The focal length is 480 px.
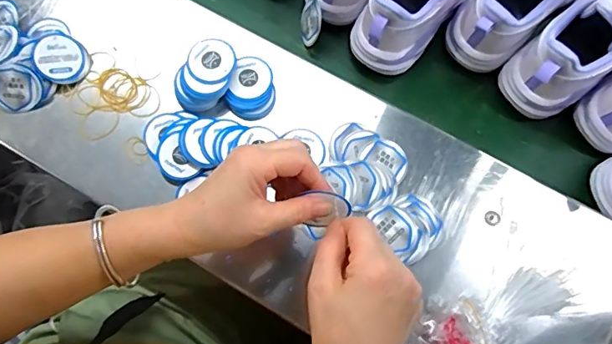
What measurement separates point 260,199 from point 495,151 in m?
0.297

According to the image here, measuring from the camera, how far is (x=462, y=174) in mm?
482

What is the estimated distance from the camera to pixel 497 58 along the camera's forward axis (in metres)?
0.512

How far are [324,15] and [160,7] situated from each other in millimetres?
183

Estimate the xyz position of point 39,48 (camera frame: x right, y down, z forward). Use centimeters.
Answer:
(-27.1, -12.5, 46.8)

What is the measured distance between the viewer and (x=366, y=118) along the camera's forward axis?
495 millimetres

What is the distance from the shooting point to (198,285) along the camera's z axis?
563 mm

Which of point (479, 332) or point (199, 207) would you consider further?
point (479, 332)

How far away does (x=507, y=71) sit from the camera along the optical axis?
512 mm

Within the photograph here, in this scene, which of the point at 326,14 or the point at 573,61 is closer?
the point at 573,61

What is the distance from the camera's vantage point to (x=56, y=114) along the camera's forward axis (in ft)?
1.563

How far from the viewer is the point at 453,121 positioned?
0.527 m

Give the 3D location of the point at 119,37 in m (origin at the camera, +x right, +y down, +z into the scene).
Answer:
(-0.201, -0.145, 0.501)

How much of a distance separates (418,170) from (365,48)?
14.1cm

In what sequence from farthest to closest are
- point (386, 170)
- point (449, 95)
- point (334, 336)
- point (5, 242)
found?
point (449, 95) > point (386, 170) > point (5, 242) > point (334, 336)

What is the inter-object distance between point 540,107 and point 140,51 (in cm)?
42.2

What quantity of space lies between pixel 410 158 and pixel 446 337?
168 millimetres

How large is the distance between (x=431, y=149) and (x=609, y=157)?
7.24 inches

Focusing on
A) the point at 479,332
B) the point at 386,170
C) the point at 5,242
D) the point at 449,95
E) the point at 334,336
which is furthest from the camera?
the point at 449,95

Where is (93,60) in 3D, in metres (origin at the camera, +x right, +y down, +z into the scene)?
(-0.225, -0.118, 0.490)

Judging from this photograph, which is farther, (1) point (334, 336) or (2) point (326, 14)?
(2) point (326, 14)

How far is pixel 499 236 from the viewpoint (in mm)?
468

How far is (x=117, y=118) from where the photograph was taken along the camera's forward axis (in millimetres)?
480
